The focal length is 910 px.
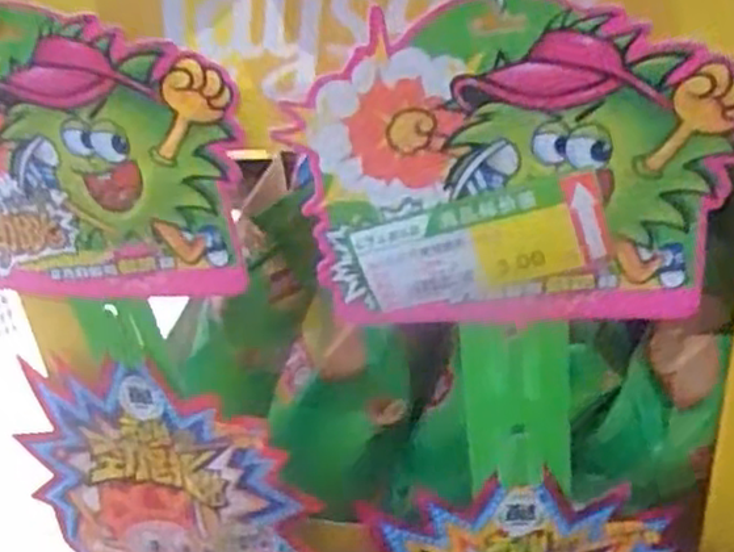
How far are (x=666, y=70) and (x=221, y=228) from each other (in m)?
0.169

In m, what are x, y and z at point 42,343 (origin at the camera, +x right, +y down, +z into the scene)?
(-0.146, 0.030, 0.413)

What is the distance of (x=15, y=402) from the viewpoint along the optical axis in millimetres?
2109

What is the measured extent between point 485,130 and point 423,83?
0.026 meters

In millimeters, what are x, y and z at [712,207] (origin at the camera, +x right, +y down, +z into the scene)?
(116, -23, 306)

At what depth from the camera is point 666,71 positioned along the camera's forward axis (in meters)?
0.281

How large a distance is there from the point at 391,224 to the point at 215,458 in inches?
5.99

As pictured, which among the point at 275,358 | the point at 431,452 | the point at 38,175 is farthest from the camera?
the point at 275,358

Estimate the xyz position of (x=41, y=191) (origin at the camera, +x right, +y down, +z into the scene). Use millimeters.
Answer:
(-126, -33, 354)

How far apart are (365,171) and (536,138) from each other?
59 millimetres

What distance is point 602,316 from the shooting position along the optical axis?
13.04 inches

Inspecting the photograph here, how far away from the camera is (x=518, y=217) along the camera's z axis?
31.4 centimetres

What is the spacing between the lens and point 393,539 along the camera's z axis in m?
0.397

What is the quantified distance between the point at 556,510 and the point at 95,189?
23.0cm

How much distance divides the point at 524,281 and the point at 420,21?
4.00 inches

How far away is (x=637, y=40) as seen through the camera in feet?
0.905

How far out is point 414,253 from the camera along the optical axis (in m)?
0.328

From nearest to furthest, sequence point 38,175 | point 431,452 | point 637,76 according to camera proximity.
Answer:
1. point 637,76
2. point 38,175
3. point 431,452

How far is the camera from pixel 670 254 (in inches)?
12.46

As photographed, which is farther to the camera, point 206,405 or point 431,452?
point 431,452

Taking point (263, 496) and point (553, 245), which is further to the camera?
point (263, 496)

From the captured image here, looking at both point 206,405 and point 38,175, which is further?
point 206,405

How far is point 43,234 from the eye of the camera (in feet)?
1.202
